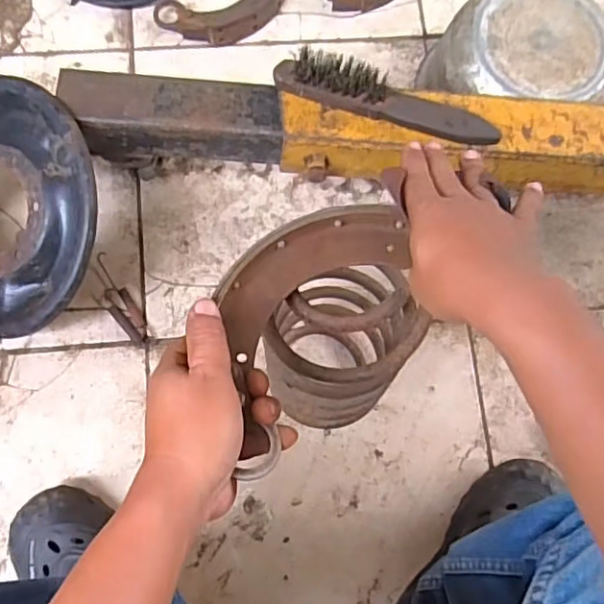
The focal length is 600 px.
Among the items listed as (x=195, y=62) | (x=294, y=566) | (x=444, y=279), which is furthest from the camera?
(x=195, y=62)

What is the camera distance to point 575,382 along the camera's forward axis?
300 mm

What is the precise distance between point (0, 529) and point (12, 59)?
59.8 centimetres

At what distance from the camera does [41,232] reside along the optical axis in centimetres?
62.7

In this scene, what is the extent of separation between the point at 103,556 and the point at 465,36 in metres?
0.68

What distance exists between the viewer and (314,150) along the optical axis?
0.63m

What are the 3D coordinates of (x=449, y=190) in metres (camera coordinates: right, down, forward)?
(0.098, -0.073, 0.409)

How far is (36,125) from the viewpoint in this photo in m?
0.62

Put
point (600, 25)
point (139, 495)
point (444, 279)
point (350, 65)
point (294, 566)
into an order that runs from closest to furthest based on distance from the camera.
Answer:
1. point (139, 495)
2. point (444, 279)
3. point (350, 65)
4. point (294, 566)
5. point (600, 25)

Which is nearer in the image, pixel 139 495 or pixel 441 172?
pixel 139 495

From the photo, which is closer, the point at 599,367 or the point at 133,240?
the point at 599,367

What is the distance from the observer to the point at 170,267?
0.74 metres

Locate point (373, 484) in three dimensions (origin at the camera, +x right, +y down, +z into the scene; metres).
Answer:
(0.083, 0.217, 0.696)

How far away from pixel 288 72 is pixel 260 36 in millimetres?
257

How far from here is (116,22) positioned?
81.5 cm

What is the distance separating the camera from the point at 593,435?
290 mm

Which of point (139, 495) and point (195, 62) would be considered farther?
point (195, 62)

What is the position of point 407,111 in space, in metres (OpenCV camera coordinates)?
(0.105, -0.190, 0.620)

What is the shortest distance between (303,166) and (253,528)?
410 mm

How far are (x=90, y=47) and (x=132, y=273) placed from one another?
1.057 ft

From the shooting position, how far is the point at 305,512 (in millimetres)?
679

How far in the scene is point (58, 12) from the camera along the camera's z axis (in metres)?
0.81

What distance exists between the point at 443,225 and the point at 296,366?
160 mm
